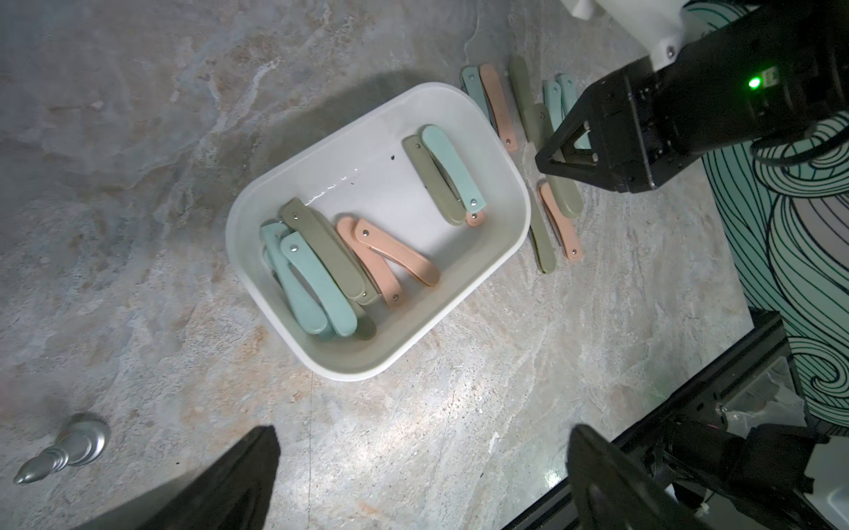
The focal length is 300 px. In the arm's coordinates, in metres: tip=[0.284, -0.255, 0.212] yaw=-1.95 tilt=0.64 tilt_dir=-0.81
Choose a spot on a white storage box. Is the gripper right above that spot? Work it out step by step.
White storage box: at (346, 177)
Going straight down, the gripper lands at: (361, 357)
Error right in the image ~ -0.013 m
Error up in the image ~ 0.156 m
Image right, in the arm's axes = (cos(yaw), sin(yaw)) = (cos(-1.95), sin(-1.95)) = (-0.370, -0.929)
Image up, in the arm's axes = (-sin(yaw), cos(yaw)) = (0.929, -0.370)
Move = error right * image right + error up * image up = -0.013 * (-0.370, -0.929) + 0.156 * (0.929, -0.370) = (0.150, -0.046) m
Target = tip + move = (0.284, -0.255) + (0.150, -0.046) = (0.434, -0.301) m
Distance to move = sqrt(0.150**2 + (-0.046)**2) = 0.157 m
Lined up (within 0.02 m)? 0.157 >= 0.02, so no
